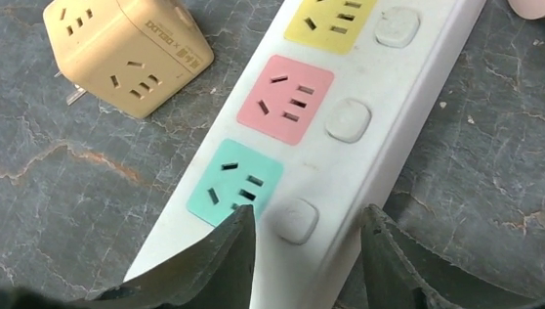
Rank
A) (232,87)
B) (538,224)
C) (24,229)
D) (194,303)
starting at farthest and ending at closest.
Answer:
1. (24,229)
2. (232,87)
3. (538,224)
4. (194,303)

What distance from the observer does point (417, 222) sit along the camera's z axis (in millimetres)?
162

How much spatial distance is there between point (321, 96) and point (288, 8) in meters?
0.050

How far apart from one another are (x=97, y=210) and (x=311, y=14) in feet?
0.520

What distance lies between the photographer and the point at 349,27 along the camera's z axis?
0.171 m

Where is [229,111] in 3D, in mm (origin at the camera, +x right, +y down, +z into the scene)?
(-18, -18, 183)

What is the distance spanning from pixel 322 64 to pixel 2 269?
0.227 metres

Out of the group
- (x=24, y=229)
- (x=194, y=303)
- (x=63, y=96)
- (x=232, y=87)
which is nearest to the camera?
(x=194, y=303)

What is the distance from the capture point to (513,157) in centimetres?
15.4

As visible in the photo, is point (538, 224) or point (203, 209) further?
point (203, 209)

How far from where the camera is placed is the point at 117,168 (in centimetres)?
24.8

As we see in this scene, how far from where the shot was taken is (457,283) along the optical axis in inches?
3.04

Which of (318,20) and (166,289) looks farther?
(318,20)

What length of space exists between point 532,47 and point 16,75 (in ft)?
1.110

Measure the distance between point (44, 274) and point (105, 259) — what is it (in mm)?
45

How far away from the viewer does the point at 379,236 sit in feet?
0.361

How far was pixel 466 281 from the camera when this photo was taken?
0.259ft

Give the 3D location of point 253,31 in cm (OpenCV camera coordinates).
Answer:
(-1.0, -6.8, 23.8)

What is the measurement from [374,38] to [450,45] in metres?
0.029

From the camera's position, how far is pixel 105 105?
0.272 metres

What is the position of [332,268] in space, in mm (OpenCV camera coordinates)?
(21, 40, 146)

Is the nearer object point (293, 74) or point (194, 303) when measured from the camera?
point (194, 303)

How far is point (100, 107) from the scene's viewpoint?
0.900 ft
